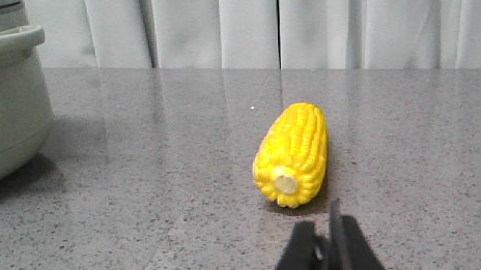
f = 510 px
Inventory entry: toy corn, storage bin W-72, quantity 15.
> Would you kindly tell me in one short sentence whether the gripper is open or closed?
The blurry dark fingertips look close together, so it seems mostly closed.
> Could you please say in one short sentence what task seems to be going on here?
The gripper seems to be moving toward the yellow corn-shaped object, perhaps to pick it up.
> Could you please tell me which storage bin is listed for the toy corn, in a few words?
Storage bin W-72
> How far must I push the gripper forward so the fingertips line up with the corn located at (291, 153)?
~221 millimetres
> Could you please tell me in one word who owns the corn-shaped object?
Unknown
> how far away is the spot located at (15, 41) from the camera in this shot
~345 millimetres
